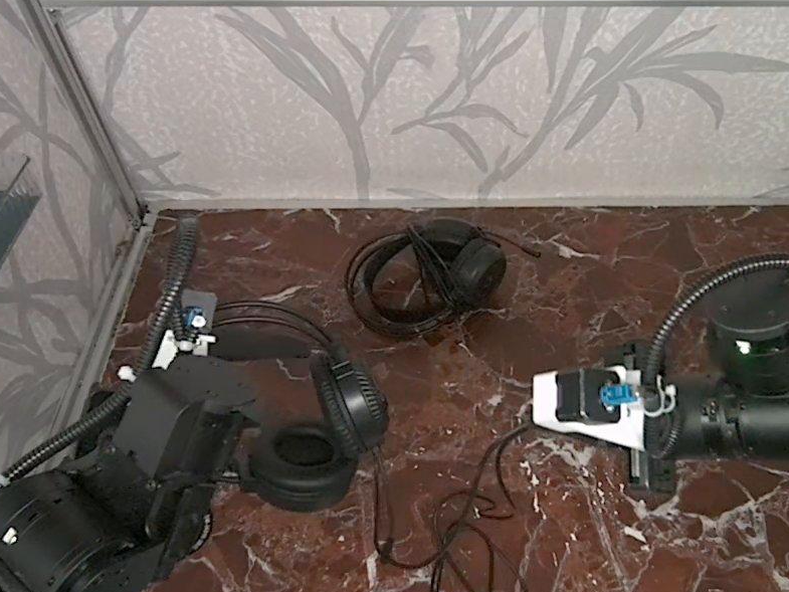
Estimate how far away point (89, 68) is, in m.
1.06
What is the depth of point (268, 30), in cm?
103.0
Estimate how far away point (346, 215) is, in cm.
122.7
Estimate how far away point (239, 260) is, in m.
1.16
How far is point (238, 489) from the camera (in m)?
0.69
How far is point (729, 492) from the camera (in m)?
0.93
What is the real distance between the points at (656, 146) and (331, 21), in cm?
54.9
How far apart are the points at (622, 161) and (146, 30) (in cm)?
74.8
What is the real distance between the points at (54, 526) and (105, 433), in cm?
14.0
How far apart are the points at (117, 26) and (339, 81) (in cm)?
30.9
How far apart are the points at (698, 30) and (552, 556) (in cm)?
73.7
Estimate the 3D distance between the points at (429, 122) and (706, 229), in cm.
48.3
